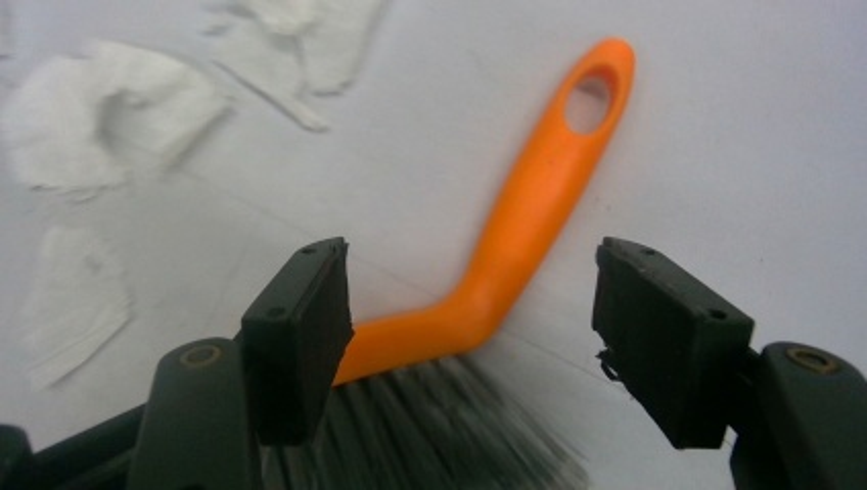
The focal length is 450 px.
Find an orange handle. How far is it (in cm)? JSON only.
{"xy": [532, 209], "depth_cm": 14.6}
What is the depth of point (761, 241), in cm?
15.4
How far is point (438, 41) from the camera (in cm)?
16.4
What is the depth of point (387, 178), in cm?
16.3
